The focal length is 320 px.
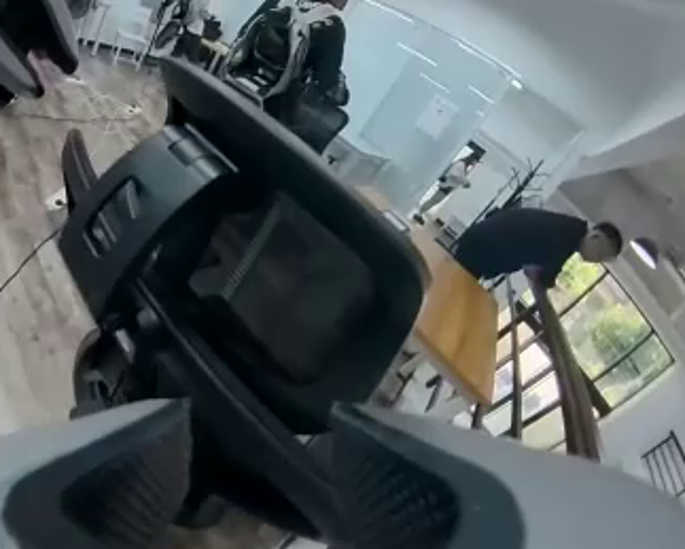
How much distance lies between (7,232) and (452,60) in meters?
4.053

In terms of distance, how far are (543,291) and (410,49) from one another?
2980 mm

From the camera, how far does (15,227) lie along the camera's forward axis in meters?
0.959

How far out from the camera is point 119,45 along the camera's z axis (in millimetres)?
3045

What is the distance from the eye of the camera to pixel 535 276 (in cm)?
183.5

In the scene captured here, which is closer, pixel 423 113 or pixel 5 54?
pixel 5 54

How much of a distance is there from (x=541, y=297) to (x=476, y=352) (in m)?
0.776

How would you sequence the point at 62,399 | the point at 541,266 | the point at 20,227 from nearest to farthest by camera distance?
1. the point at 62,399
2. the point at 20,227
3. the point at 541,266

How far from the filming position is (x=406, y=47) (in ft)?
10.458

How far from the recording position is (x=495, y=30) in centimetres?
282.7

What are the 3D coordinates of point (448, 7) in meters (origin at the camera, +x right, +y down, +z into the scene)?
(1.329, -2.882, 2.907)

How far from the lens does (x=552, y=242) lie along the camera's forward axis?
5.761ft

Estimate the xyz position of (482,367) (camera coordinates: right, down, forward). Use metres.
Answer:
(0.498, 0.327, 1.116)

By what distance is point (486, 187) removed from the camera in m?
4.991

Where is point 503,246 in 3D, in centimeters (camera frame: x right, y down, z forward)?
(95.5, -15.0, 186.4)

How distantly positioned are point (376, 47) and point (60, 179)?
3580 millimetres

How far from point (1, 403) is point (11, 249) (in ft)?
2.292

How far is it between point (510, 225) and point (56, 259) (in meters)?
2.392

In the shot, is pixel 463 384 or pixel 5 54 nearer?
pixel 5 54

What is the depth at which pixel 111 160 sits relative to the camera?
5.547 feet

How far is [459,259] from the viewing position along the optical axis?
2001mm

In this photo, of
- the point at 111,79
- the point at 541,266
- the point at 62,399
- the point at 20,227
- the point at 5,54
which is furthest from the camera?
the point at 111,79

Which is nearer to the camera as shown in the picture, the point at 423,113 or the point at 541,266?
the point at 541,266
